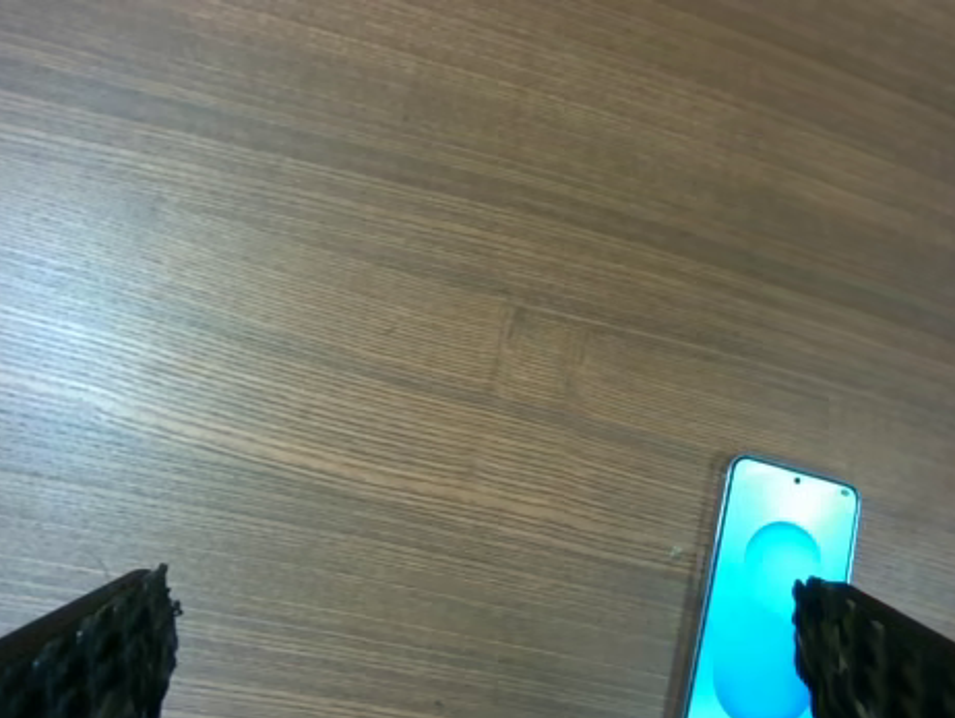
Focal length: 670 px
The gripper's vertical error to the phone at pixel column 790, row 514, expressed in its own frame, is 13.0 cm down.
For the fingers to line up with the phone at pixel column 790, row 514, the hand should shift 14.1 cm right.
